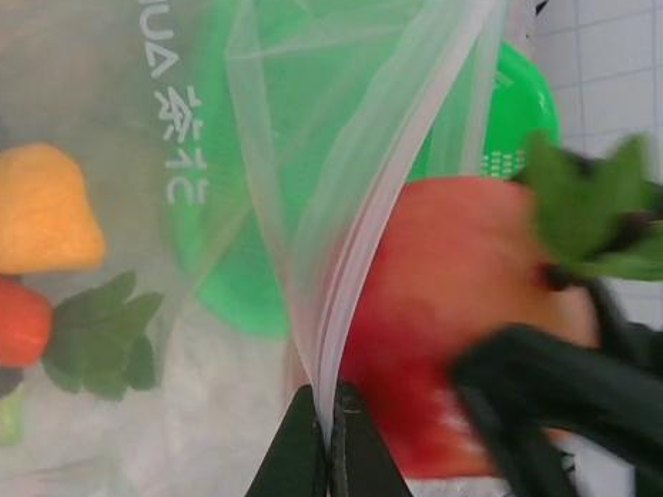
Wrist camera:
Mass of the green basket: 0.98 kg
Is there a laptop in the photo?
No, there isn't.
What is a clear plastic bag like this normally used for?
Holding or carrying things.
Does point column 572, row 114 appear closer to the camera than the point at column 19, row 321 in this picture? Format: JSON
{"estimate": false}
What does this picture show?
A close-up from a black gripper shows a clear plastic bag, a red fruit with green leaves, a green basket, and orange and red produce-like items on a pale surface.
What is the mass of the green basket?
The green basket has a mass of 0.98 kg.
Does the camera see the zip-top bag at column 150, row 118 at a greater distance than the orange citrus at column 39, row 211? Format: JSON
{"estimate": true}
